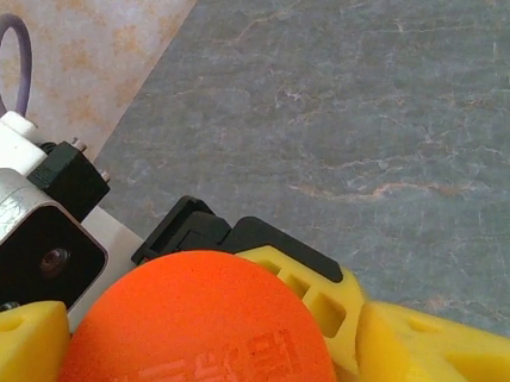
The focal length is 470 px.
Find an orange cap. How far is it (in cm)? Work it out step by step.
Location: (198, 348)
Endpoints: (70, 344), (324, 344)
Apparent span = 324 - 70 = 254 px
Physical span ≈ 4.5 cm
Distance from the camera = focal length · physical span / apparent span = 470 · 4.5 / 254 = 8.3 cm
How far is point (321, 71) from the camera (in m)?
0.56
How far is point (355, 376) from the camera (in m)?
0.12
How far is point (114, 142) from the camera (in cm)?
74.8
